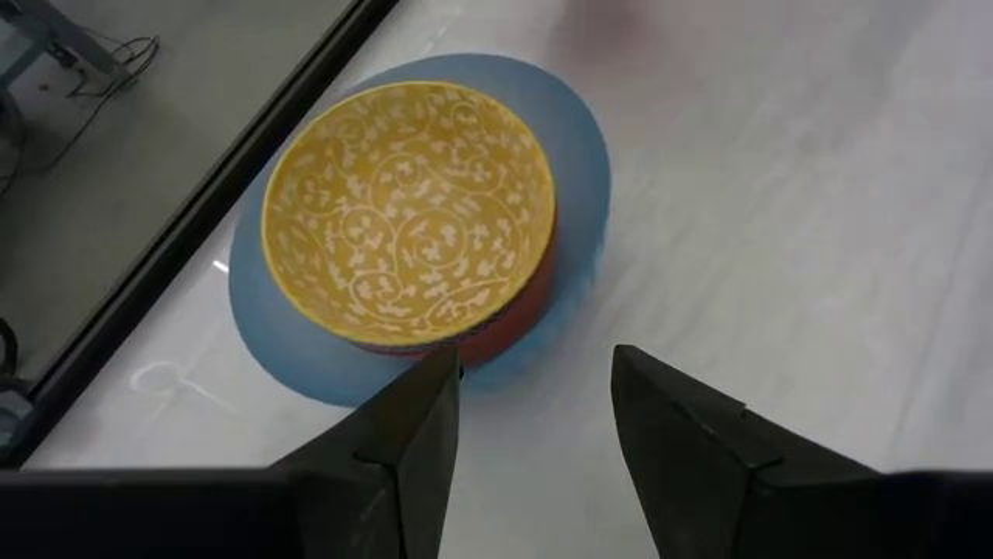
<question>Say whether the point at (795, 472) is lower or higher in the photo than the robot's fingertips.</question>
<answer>Lower.</answer>
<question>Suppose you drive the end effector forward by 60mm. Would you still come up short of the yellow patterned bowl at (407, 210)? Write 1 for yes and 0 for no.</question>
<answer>1</answer>
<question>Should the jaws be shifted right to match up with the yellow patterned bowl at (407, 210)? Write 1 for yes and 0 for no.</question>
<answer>0</answer>
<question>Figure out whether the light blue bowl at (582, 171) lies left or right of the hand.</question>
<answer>Right.</answer>
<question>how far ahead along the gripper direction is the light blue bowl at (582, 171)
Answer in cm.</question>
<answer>About 11.2cm.</answer>
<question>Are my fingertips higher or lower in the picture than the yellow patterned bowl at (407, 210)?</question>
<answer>Lower.</answer>
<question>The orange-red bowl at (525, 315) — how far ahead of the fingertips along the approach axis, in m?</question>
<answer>About 0.072m.</answer>
